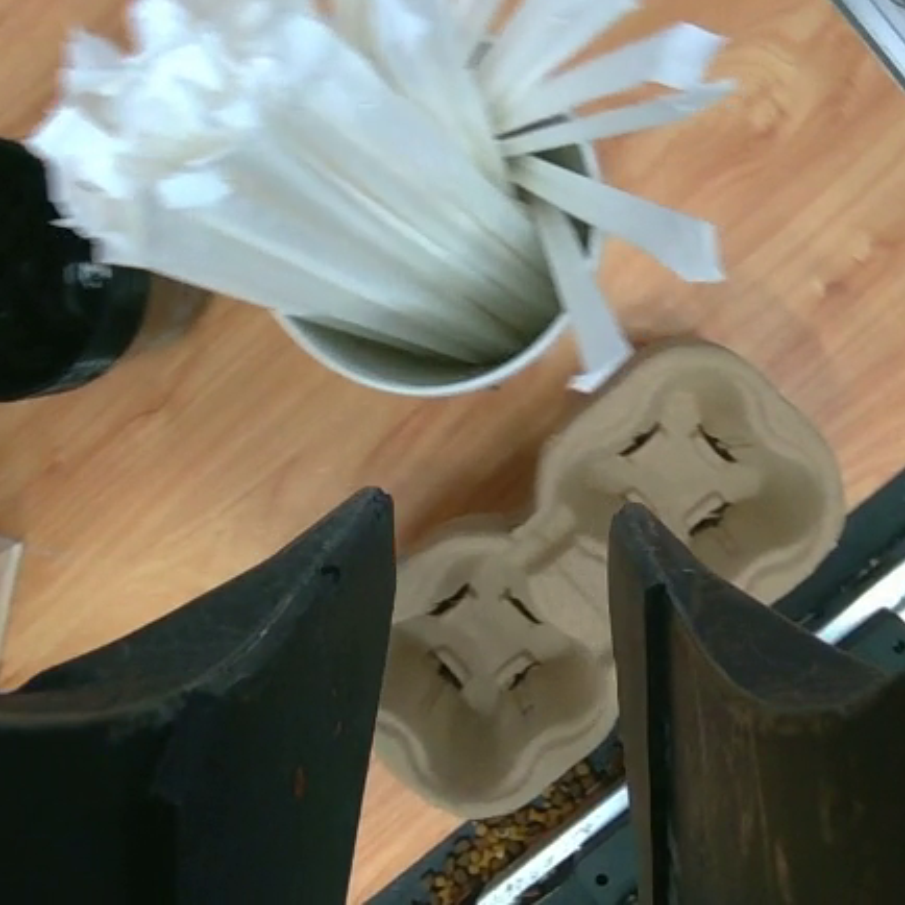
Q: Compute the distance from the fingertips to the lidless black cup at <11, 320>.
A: 28.6 centimeters
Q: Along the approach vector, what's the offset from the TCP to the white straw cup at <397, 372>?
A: 10.4 centimeters
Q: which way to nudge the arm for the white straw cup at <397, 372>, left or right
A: left
